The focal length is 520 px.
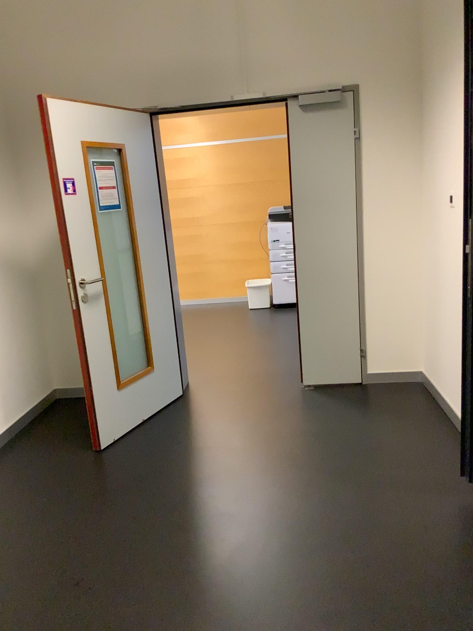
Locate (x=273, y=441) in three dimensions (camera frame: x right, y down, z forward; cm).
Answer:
(22, 77, 303)

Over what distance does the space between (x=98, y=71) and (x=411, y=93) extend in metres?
2.08

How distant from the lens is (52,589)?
6.53 ft

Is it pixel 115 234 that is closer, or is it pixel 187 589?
pixel 187 589

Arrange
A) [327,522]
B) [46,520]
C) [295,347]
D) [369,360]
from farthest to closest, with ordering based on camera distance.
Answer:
[295,347] → [369,360] → [46,520] → [327,522]

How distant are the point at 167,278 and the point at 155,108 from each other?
3.83 feet

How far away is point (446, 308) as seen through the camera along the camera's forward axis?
3182 mm

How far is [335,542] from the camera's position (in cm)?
208

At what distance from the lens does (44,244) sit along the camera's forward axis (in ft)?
12.3

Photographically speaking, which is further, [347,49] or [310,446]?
[347,49]

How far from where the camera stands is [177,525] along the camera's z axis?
2.31 meters

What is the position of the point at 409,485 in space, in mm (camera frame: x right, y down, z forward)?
(806, 821, 2420)

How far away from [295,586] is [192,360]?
2.94 m

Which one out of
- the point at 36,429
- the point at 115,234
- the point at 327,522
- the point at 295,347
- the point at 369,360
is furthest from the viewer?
the point at 295,347

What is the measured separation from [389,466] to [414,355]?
1.30 m

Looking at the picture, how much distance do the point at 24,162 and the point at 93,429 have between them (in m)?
1.90

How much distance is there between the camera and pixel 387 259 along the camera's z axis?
3.62 meters

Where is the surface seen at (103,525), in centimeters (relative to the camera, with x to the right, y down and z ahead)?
(-60, 98, 236)

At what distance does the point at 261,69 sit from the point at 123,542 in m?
2.90

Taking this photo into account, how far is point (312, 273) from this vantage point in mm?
3682

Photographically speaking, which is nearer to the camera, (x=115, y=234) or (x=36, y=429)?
(x=115, y=234)

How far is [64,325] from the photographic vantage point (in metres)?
3.99

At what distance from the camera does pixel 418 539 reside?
2.05 metres
